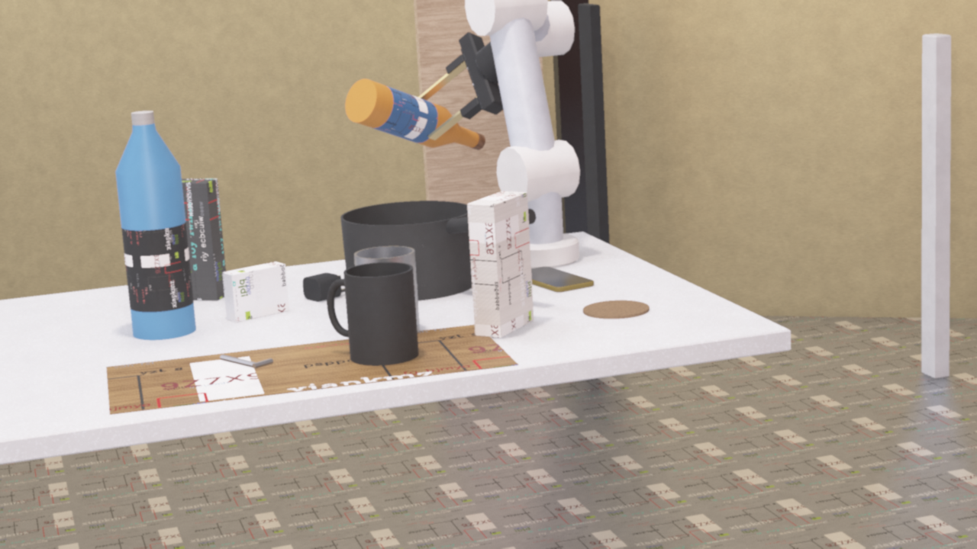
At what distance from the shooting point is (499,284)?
216.0 cm

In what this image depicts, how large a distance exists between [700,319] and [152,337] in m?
0.753

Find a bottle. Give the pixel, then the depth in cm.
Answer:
(154, 235), 223.8 cm

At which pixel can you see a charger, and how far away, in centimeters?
(320, 286), 242.8 centimeters

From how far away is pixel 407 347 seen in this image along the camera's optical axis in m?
2.082

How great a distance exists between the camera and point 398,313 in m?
2.065

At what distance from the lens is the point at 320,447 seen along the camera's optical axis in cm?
442.6

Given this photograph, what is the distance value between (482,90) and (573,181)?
29.2 cm

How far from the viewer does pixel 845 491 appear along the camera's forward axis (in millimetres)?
3885

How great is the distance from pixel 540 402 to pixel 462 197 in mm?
630

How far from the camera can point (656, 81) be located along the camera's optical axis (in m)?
5.447

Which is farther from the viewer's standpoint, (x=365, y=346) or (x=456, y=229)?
(x=456, y=229)

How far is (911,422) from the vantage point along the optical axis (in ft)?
14.295

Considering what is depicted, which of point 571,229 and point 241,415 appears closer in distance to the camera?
point 241,415

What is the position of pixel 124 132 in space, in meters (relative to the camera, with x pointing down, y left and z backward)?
(-0.520, 1.329, -6.003)

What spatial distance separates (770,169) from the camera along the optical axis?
17.765 feet

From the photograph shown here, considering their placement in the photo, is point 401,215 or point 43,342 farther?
point 401,215

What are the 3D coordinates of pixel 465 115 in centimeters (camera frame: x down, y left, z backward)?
(-27.2, 3.9, -281.2)

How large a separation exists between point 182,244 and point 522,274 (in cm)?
47.3
